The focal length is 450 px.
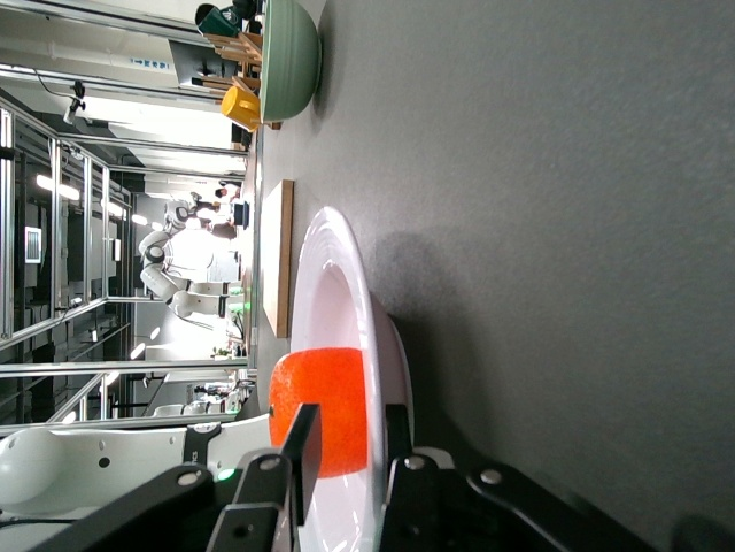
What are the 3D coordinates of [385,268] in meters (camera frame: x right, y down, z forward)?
(0.008, -0.005, 0.251)

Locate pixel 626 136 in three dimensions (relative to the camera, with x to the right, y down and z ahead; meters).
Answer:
(0.057, -0.032, 0.098)

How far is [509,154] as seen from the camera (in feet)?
0.463

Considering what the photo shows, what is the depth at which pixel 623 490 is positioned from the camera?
0.097 m

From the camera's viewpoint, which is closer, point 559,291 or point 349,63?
point 559,291

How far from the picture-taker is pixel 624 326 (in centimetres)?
9.7

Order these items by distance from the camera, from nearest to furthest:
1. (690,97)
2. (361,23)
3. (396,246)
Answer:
(690,97) → (396,246) → (361,23)

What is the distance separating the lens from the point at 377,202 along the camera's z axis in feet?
0.886

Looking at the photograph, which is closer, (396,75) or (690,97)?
(690,97)

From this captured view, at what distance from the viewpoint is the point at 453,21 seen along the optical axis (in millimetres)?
182

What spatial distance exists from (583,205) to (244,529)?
4.18 inches

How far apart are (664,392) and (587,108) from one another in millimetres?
69

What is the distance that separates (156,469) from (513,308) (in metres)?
0.691

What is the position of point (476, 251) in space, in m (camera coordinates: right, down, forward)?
(0.037, -0.009, 0.159)

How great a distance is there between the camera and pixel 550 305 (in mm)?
121

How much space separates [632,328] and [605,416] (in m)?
0.022

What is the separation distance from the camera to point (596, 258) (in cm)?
10.6

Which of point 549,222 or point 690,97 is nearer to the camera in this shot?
point 690,97

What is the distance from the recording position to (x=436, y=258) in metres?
0.188

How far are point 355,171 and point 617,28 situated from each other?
0.229m

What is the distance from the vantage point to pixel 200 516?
0.351ft

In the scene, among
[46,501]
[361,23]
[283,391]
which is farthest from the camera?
[46,501]

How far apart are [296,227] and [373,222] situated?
344 millimetres
